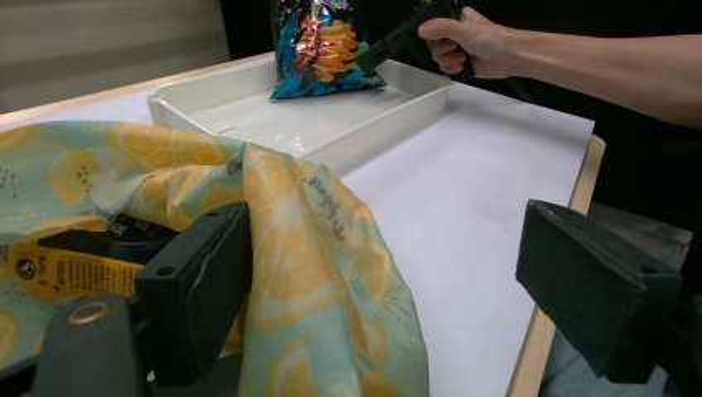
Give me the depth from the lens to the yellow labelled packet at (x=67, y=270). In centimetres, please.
17.2 centimeters.
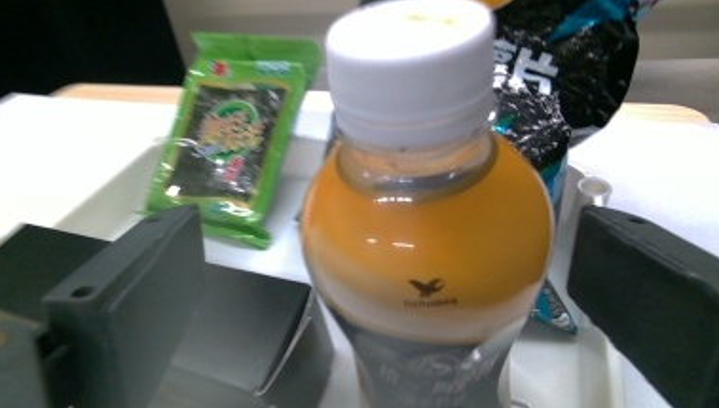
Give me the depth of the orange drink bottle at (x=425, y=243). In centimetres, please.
7.9 centimeters.
